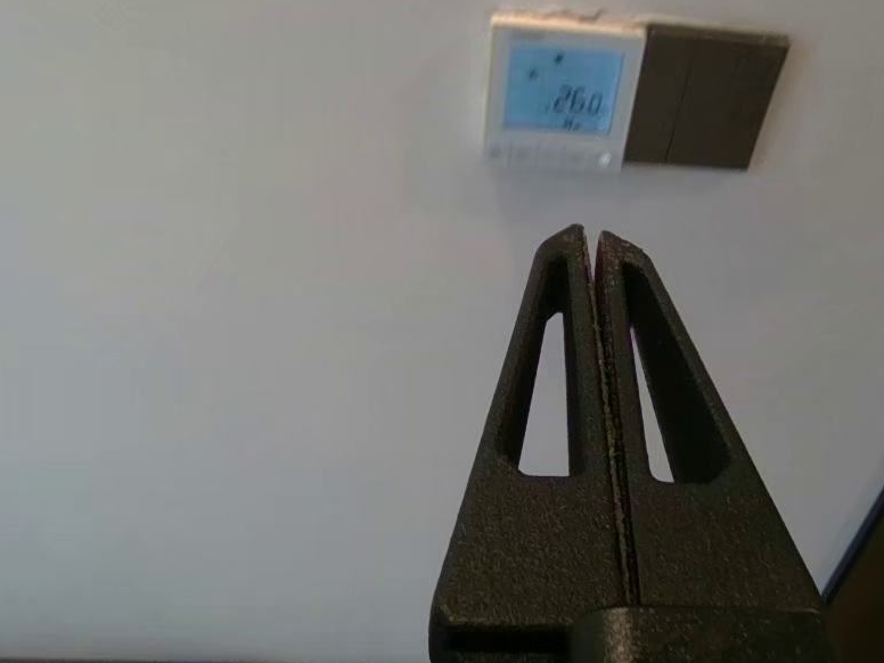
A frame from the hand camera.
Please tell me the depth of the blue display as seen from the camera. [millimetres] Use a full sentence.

The distance between the lens and the blue display is 416 mm.

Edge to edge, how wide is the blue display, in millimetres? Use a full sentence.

Edge to edge, the blue display spans 63 mm.

